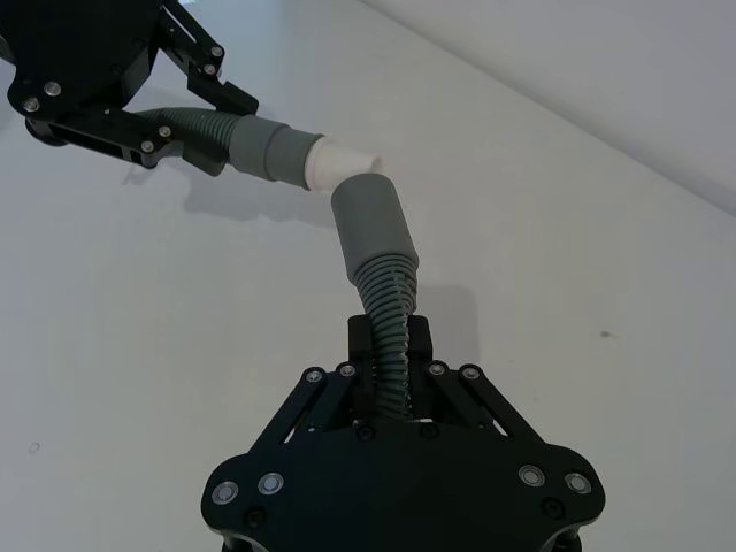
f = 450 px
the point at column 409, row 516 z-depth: 9.8 centimeters
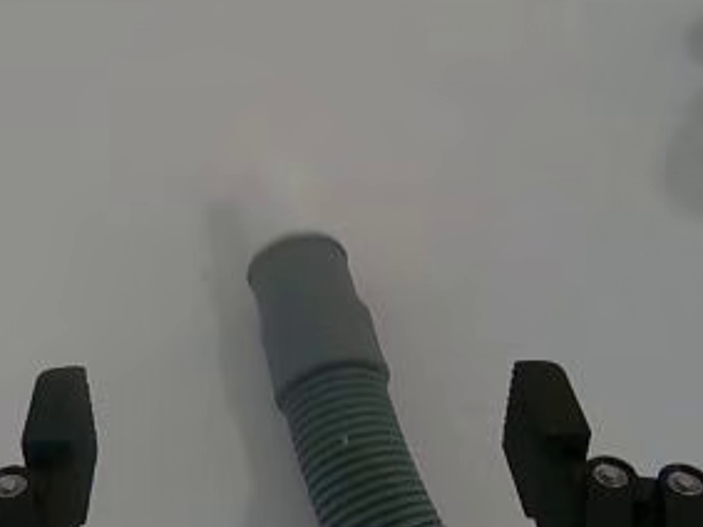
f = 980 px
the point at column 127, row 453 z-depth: 23.6 centimeters
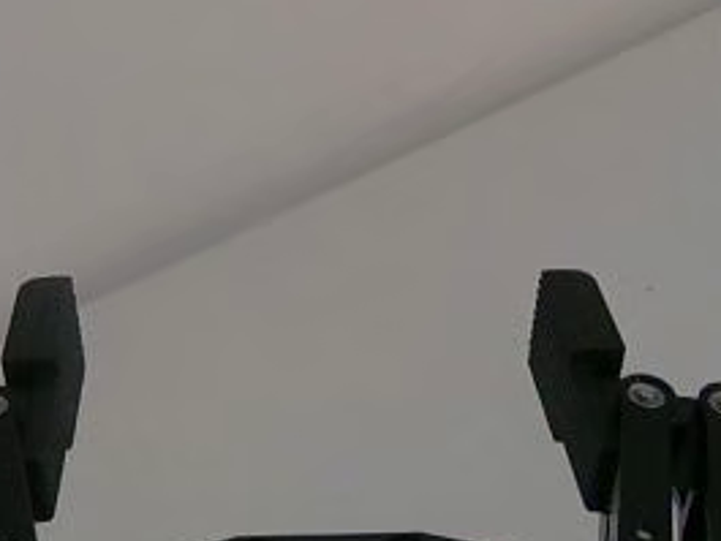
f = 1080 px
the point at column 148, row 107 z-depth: 39.1 centimeters
